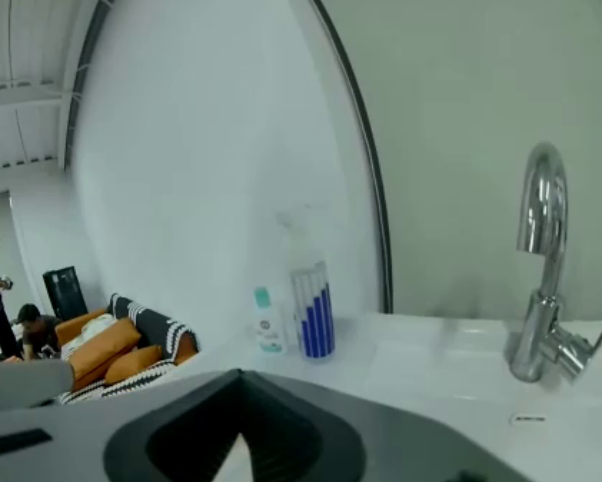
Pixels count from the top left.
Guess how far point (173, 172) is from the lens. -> Point (173, 172) sits about 0.59m away.
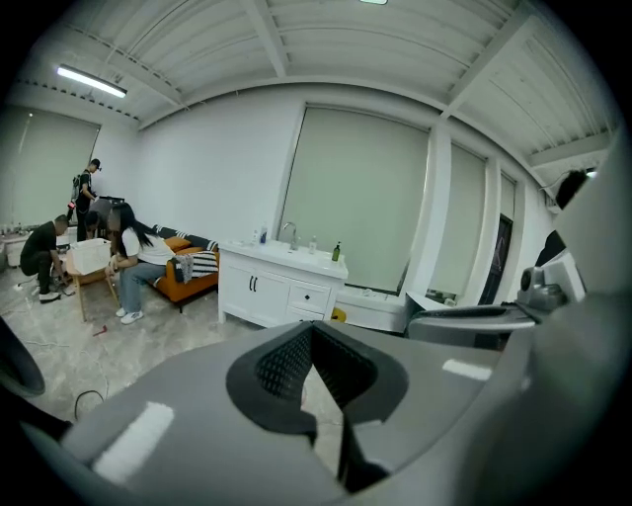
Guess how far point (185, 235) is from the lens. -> Point (185, 235) sits about 1.64m away.
